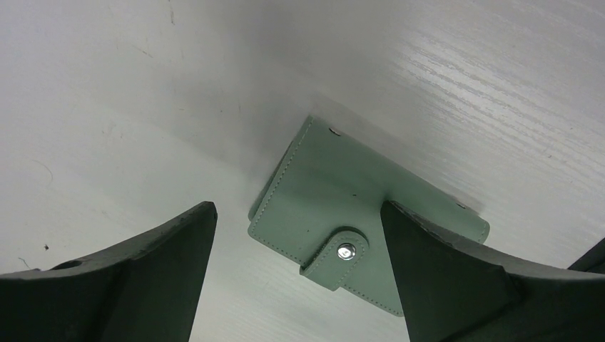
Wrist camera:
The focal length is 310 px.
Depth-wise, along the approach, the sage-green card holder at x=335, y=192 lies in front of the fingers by 1.2 centimeters.
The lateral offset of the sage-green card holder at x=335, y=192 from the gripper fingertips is 2.0 centimeters right.
